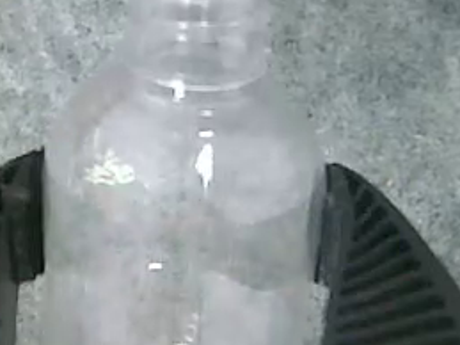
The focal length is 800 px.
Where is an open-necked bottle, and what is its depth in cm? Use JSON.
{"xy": [185, 164], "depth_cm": 13.0}
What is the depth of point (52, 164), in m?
0.131
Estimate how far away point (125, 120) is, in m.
0.134
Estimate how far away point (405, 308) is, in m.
0.099
